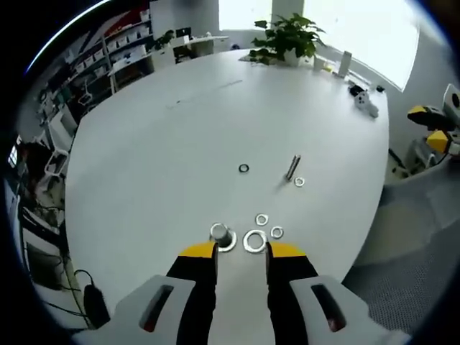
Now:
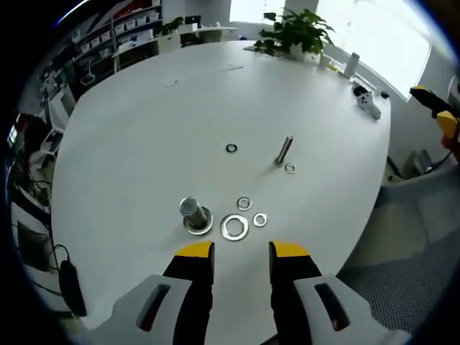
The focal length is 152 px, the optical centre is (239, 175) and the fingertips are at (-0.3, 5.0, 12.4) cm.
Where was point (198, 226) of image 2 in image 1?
[225, 244]
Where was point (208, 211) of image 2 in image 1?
[232, 230]
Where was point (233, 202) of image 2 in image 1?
[251, 219]
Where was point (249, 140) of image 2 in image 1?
[258, 158]
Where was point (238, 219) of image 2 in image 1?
[258, 233]
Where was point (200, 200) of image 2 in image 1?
[225, 223]
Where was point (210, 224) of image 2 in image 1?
[234, 241]
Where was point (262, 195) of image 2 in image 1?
[277, 209]
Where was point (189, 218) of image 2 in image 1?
[219, 240]
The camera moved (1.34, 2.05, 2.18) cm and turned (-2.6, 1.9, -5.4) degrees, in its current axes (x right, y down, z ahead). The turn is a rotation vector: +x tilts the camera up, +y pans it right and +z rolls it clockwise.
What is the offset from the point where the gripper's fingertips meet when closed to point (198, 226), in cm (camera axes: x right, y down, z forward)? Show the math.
In image 1: (225, 244)
Lens distortion: small
Without the rotation = (225, 244) rotated by (2.6, -1.9, 5.4) degrees = (214, 234)
Disparity in x = 214 - 198 = 16 px
Pixels from centre = 214 - 239 = -25 px
Depth = (focal length * move right - pixels from centre * move ahead) / disparity = (152 * 1.34 - (-25) * 2.18) / 16 = (203.68 - (-54.5)) / 16 = 258.18 / 16 = 16.1 cm
Right of the camera ~ -4.7 cm
Down from the camera ~ 5.8 cm
From the fingertips = (right, down, depth) - fingertips = (-4.7, 5.8, 16.1) - (-0.3, 5.0, 12.4) = (-4.4, 0.8, 3.7) cm
Would closing now pinch that exact spot? no
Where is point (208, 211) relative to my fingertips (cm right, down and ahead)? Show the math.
In image 1: (232, 230)
Lens distortion: small
Without the rotation = (232, 230) rotated by (2.6, -1.9, 5.4) degrees = (222, 221)
Disparity in x = 222 - 208 = 14 px
Pixels from centre = 222 - 239 = -17 px
Depth = (focal length * move right - pixels from centre * move ahead) / disparity = (152 * 1.34 - (-17) * 2.18) / 14 = (203.68 - (-37.06)) / 14 = 240.74 / 14 = 17.2 cm
Right of the camera ~ -3.7 cm
Down from the camera ~ 4.3 cm
From the fingertips = (right, down, depth) - fingertips = (-3.7, 4.3, 17.2) - (-0.3, 5.0, 12.4) = (-3.4, -0.7, 4.8) cm
Would closing now pinch that exact spot? no
